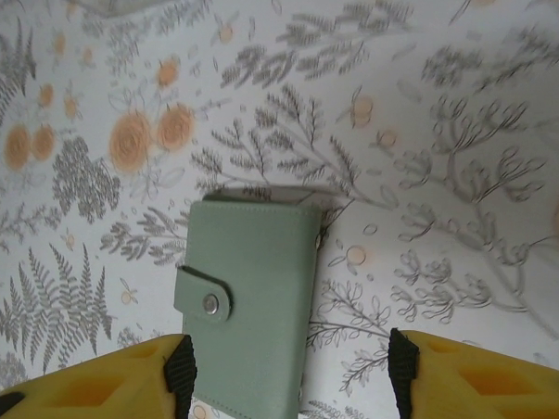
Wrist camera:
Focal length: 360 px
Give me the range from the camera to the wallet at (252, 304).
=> 17.1 cm.
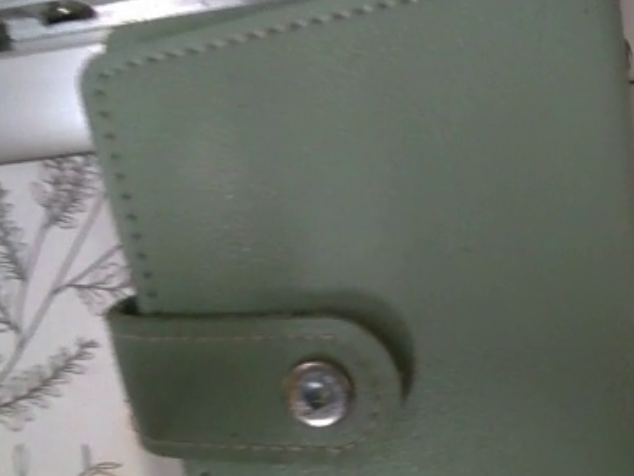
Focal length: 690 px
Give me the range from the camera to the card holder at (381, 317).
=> 9.6 cm.
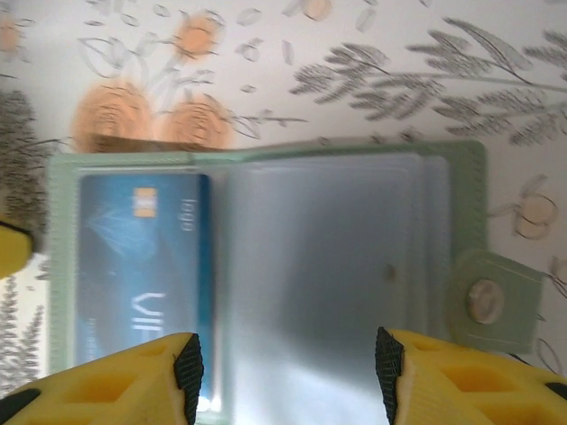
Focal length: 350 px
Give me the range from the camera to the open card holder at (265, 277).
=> 12.1 cm.
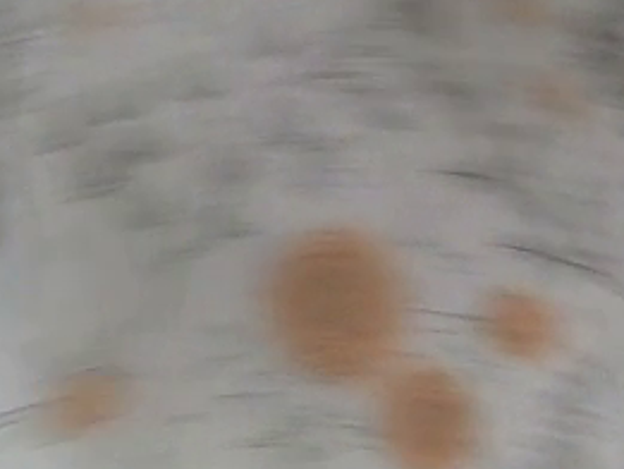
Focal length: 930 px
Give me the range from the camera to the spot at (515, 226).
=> 26.6 cm.
